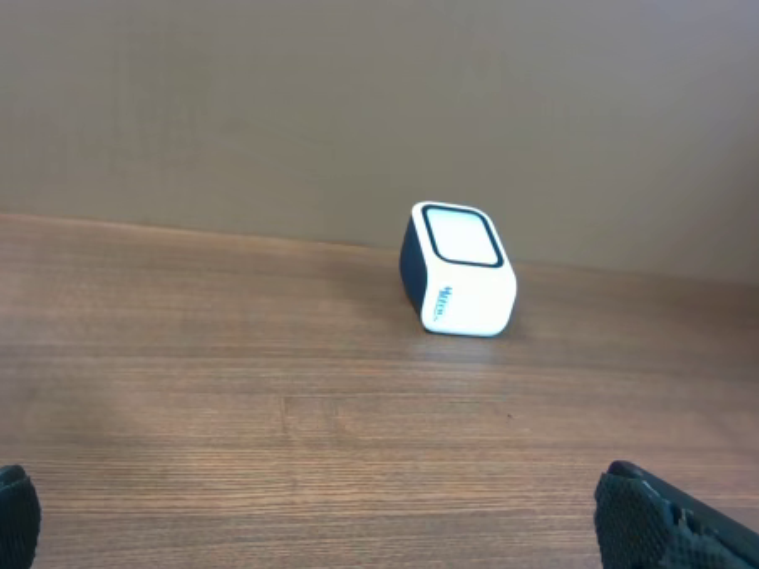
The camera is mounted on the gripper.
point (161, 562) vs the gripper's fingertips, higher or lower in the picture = Lower
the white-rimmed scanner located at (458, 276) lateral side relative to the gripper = Right
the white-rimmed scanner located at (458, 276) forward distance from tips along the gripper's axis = 376 mm
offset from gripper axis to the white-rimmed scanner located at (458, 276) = Right by 123 mm and down by 121 mm
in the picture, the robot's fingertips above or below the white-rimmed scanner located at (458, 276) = Below
